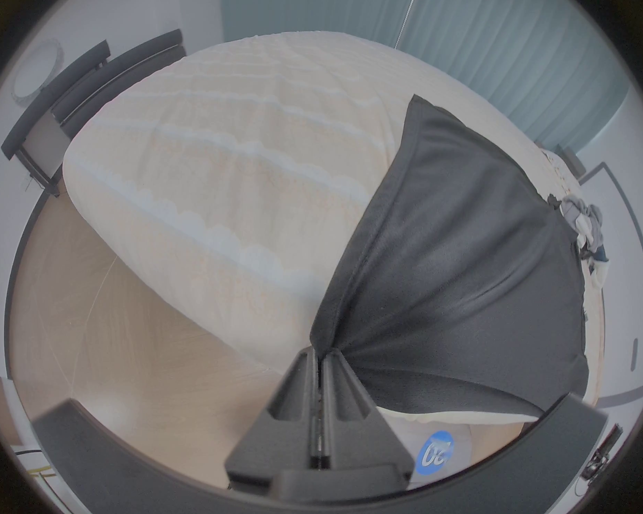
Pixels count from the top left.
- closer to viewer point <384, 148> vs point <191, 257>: Point <191, 257>.
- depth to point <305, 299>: 96 millimeters.
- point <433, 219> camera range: 123 millimeters.
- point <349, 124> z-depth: 156 millimeters.
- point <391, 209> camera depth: 121 millimeters.
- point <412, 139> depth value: 155 millimeters.
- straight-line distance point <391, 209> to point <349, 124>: 108 millimeters.
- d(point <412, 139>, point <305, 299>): 189 millimeters.
